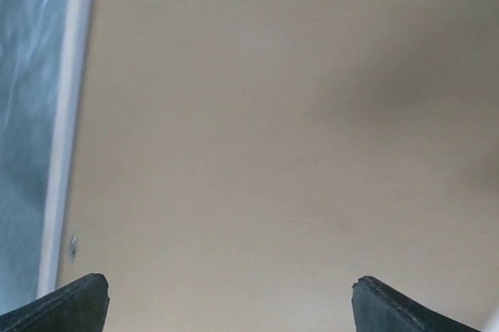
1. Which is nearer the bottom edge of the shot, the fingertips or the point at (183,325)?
the point at (183,325)
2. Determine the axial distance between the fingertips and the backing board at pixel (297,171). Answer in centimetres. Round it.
10 centimetres
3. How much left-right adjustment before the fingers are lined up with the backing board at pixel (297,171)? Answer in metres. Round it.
right by 0.03 metres
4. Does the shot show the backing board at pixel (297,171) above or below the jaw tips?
above
